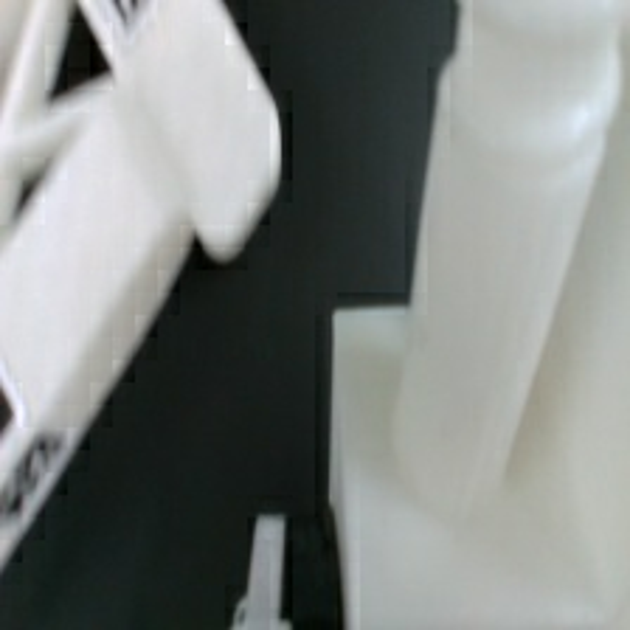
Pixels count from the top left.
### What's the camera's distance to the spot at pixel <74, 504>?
6.0 inches.

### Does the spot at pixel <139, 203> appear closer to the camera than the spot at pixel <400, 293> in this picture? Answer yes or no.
Yes.

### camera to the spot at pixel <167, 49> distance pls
5.9 inches.

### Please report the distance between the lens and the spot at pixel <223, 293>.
6.5 inches.

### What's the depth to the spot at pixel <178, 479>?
6.2 inches.

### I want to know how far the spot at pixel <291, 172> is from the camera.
6.7 inches.

